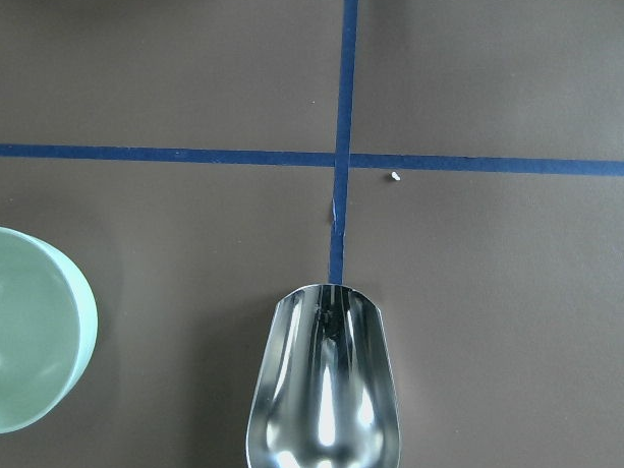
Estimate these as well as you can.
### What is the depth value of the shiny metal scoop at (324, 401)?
310 mm

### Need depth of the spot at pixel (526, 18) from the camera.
330 mm

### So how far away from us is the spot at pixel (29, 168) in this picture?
365 mm

